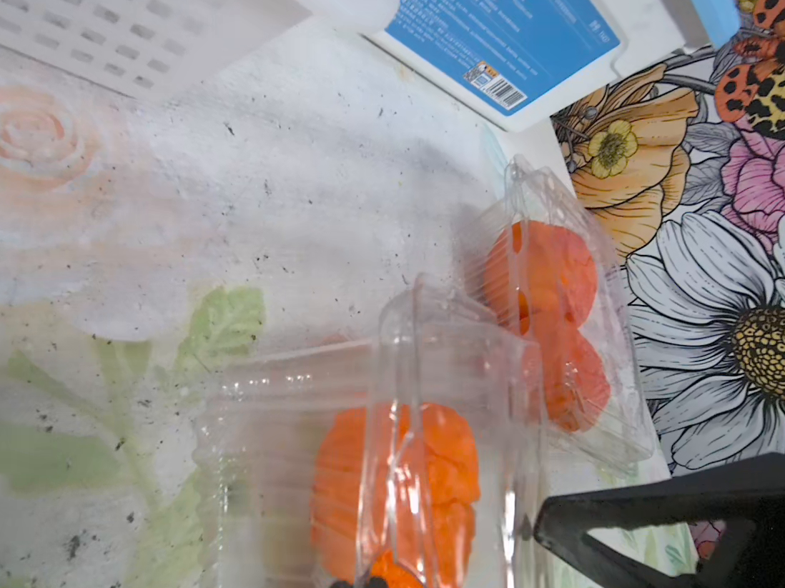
the orange fruit at pixel (x=556, y=282) est. width: 8 centimetres
